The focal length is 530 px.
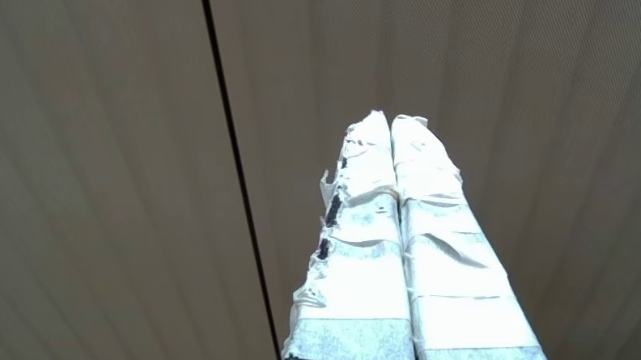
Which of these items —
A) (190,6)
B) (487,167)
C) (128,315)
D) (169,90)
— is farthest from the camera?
(128,315)

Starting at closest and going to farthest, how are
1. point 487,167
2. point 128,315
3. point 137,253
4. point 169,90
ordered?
point 169,90 → point 487,167 → point 137,253 → point 128,315

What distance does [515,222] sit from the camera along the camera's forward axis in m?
0.458

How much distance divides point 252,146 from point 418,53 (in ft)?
0.455

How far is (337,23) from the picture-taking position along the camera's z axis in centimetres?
32.6

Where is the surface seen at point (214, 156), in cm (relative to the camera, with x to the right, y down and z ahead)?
(-8.0, -1.8, 40.3)

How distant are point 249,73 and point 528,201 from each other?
255 millimetres

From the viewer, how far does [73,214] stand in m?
0.450

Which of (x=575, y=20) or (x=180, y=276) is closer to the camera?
(x=575, y=20)

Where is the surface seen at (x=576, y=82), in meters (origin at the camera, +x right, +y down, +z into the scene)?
(0.177, -0.068, 0.356)

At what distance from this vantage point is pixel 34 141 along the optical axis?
395mm

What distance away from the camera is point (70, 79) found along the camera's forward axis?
35.6cm

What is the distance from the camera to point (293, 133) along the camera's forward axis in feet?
1.272

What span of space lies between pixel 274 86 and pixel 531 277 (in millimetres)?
328

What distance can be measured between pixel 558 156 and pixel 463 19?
15.1cm

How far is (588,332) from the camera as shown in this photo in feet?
1.937

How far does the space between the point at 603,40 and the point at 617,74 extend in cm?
3.2

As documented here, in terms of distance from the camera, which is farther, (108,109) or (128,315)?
(128,315)

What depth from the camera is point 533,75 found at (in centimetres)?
35.2

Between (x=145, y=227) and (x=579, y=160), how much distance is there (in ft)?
1.189

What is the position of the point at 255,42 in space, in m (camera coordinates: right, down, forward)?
(-0.041, -0.087, 0.336)

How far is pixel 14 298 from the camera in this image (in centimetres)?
54.1

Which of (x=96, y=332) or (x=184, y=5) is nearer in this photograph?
(x=184, y=5)
